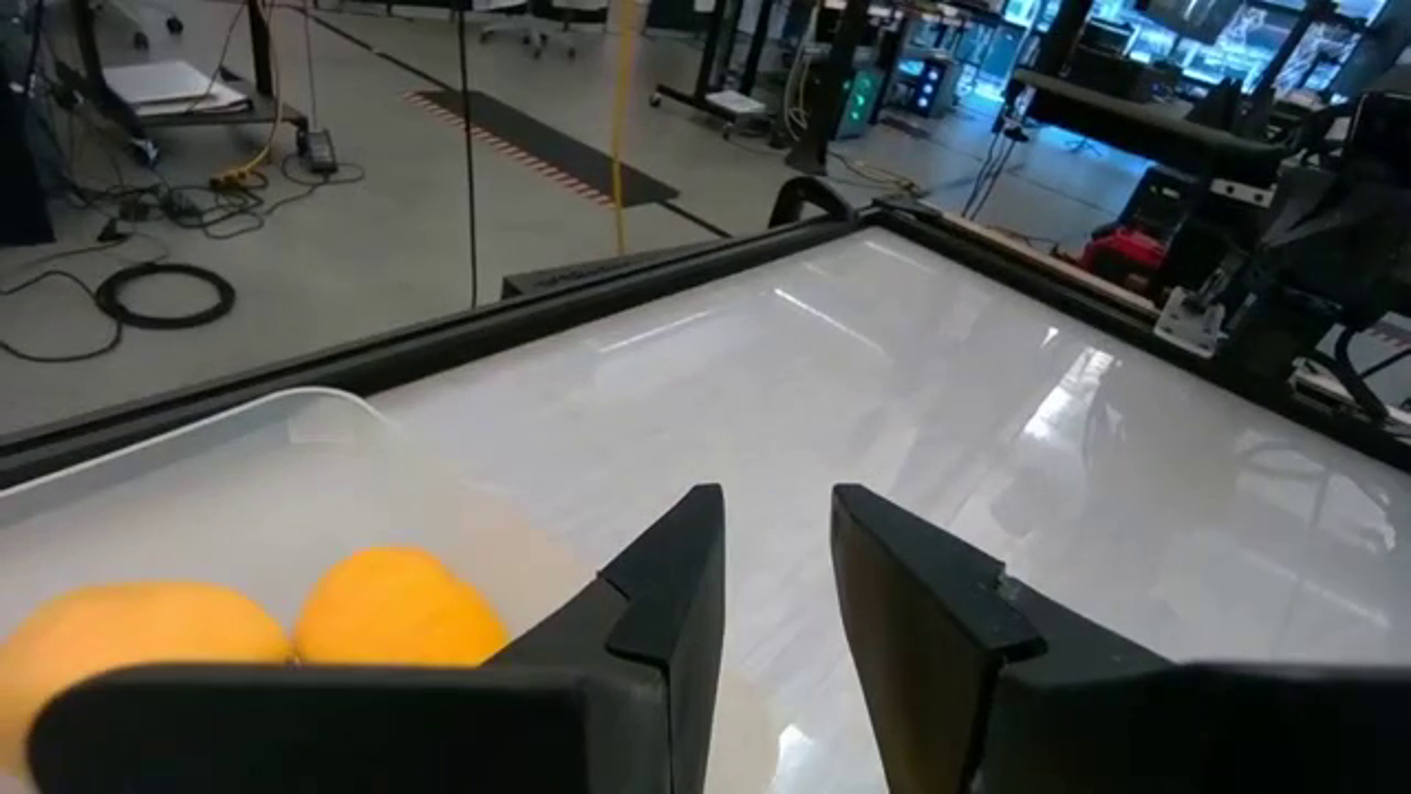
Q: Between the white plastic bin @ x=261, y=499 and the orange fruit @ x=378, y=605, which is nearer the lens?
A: the orange fruit
